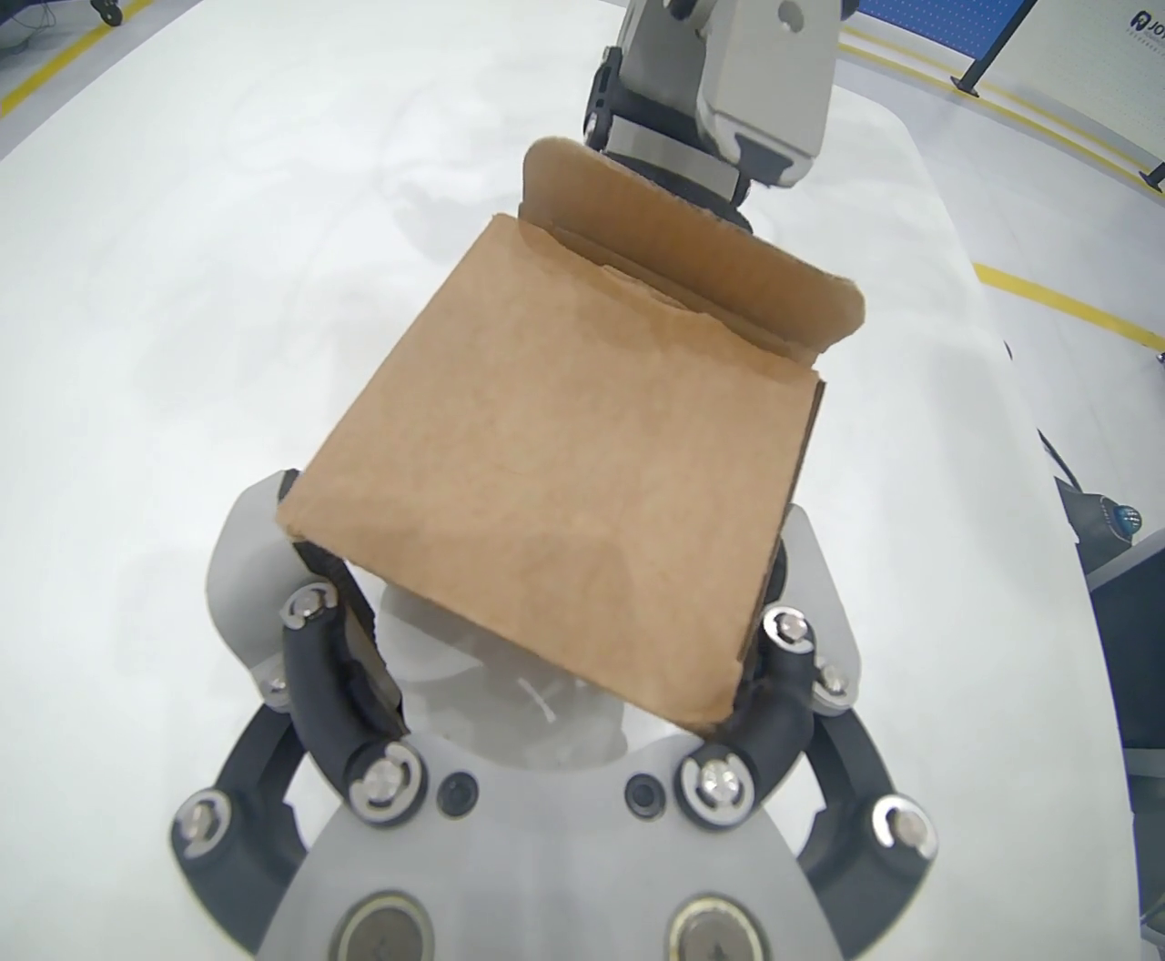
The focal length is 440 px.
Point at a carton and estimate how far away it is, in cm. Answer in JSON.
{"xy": [563, 456], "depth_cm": 8.1}
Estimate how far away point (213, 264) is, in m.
0.181
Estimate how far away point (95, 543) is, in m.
0.130
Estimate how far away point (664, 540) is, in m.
0.078
